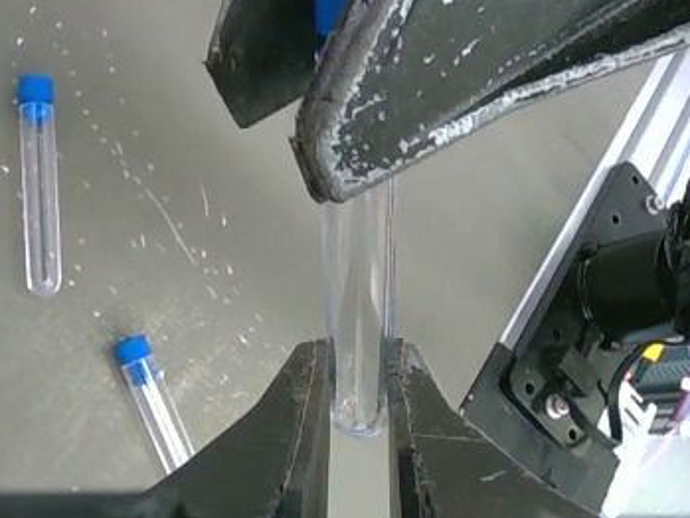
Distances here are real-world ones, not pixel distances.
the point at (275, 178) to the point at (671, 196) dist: 32 centimeters
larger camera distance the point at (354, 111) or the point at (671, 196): the point at (671, 196)
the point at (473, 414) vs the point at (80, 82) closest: the point at (80, 82)
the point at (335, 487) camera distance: 36 centimeters
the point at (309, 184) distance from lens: 10 centimeters
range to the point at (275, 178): 37 centimeters
